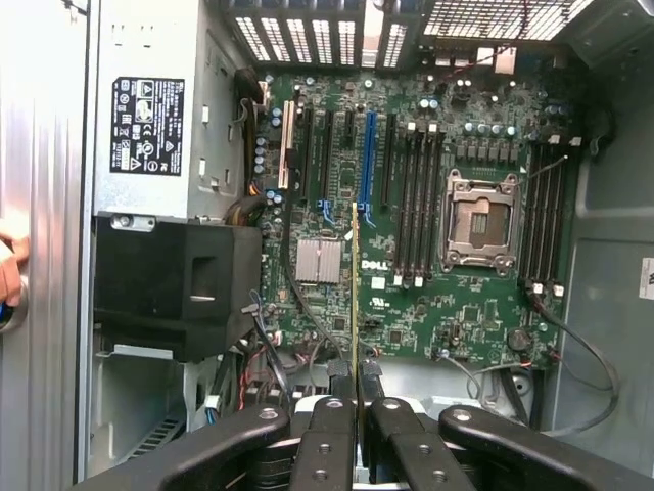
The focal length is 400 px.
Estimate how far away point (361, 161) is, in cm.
40.7
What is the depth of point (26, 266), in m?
0.45
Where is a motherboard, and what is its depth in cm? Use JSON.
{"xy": [455, 166], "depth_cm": 40.1}
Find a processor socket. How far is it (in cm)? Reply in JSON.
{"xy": [480, 210], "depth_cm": 39.9}
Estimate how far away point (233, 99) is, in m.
0.36
